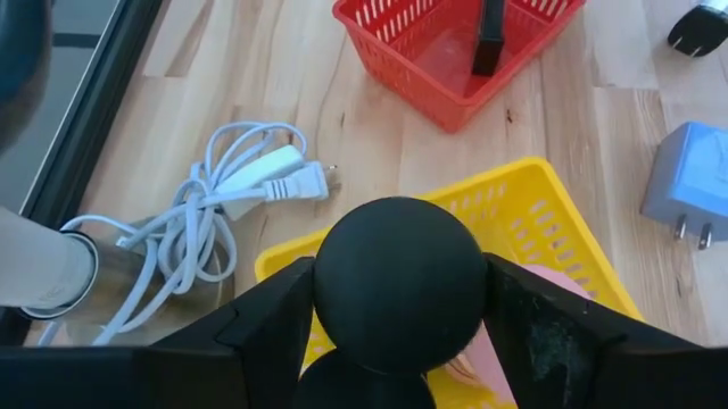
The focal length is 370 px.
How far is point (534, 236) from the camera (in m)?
0.199
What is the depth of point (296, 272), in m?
0.091
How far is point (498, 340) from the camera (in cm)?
9.2
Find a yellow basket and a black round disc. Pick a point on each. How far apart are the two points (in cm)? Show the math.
Yellow basket: pixel (512, 203), depth ≈ 20.5 cm
Black round disc: pixel (400, 261), depth ≈ 9.4 cm
Offset across the image ≈ 7.4 cm
Depth offset = 20.5 - 9.4 = 11.1 cm
Distance = √(offset across the image² + depth offset²) = √(7.4² + 11.1²) = 13.3 cm
